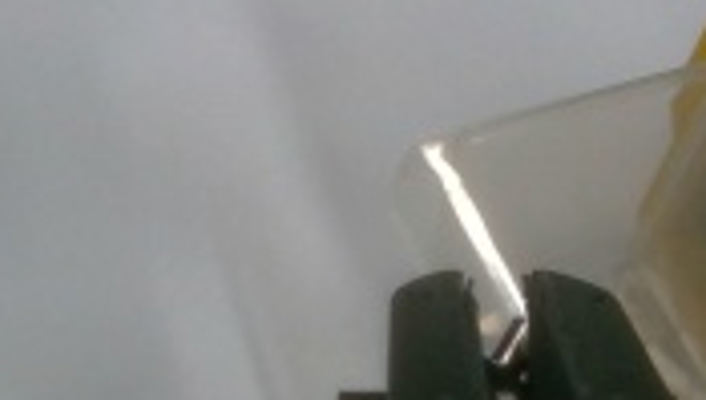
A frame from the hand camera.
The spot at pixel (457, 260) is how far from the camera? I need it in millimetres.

about 161 mm

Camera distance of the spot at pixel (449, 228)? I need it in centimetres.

about 16.4 cm

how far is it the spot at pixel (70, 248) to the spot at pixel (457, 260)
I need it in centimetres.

about 15.6 cm

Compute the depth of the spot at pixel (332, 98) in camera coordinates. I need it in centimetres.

about 31.6 cm

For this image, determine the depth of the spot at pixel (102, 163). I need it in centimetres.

about 29.5 cm

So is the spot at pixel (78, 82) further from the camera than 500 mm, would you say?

no

